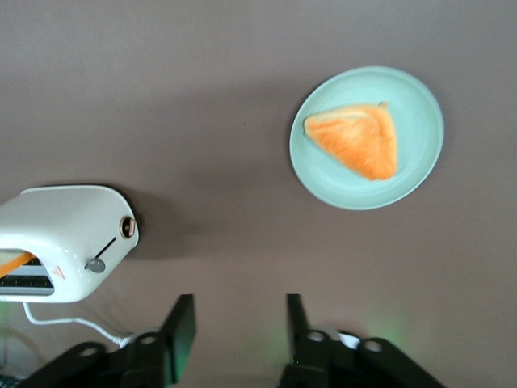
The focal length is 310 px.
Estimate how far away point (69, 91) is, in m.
0.478
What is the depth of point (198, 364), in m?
0.743
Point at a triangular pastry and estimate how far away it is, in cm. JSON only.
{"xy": [356, 133], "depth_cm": 40.4}
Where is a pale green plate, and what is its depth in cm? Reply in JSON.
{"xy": [414, 107], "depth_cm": 40.7}
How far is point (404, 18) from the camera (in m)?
0.372
